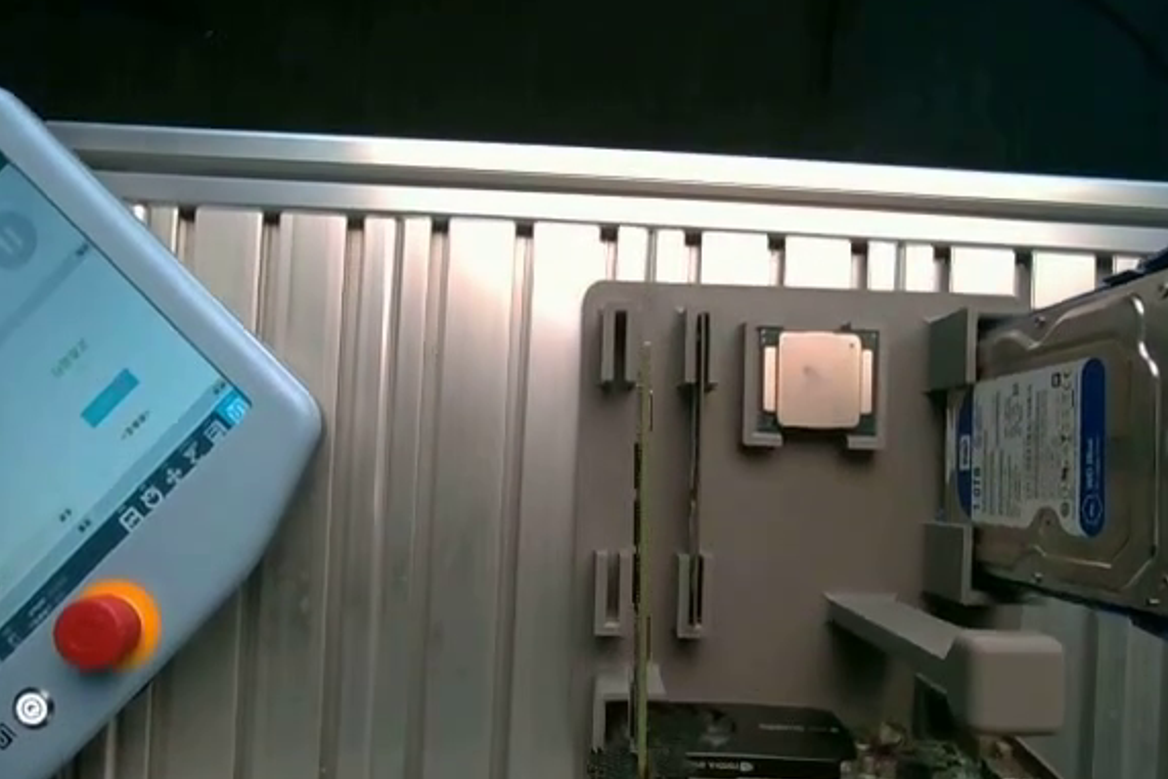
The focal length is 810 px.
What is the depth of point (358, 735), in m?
0.372
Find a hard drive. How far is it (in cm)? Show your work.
Location: (1091, 454)
Endpoints: (1094, 604), (1101, 291)
Span in pixels = √((1101 − 1094)² + (604 − 291)²) = 313 px
Real span ≈ 10.2 cm
Depth = focal length × real span / span in pixels = 810 × 10.2 / 313 = 26.4 cm
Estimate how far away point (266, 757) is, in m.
0.372
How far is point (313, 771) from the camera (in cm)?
37.2
